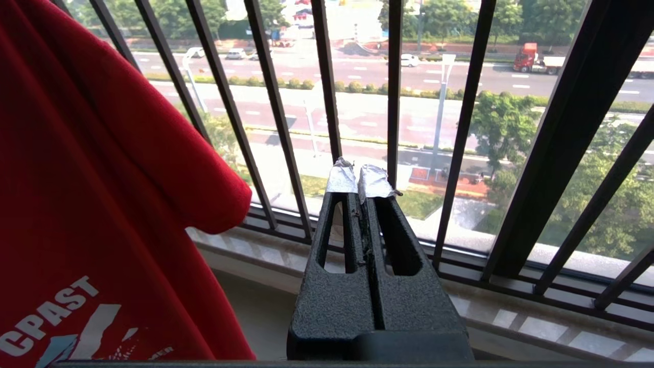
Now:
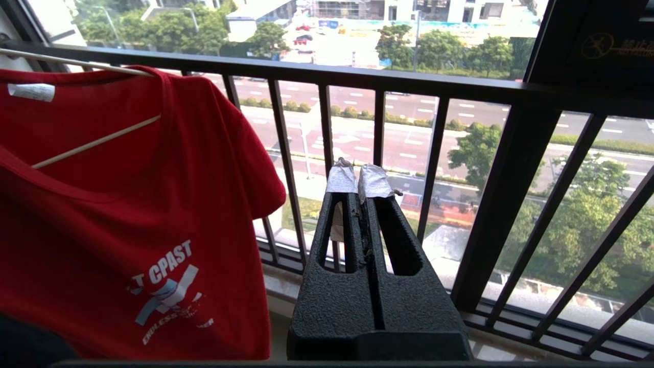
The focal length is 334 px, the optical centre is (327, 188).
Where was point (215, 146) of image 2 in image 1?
moved
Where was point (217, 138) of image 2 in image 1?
moved
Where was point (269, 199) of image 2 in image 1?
moved
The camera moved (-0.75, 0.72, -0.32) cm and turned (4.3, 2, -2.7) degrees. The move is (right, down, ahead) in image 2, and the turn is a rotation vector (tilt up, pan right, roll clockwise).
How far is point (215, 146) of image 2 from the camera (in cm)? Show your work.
Match in image 1: it moved, so can't triangulate
Estimated depth ≈ 39.8 cm
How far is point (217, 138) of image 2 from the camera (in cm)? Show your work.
Match in image 1: it moved, so can't triangulate
Estimated depth ≈ 39.5 cm
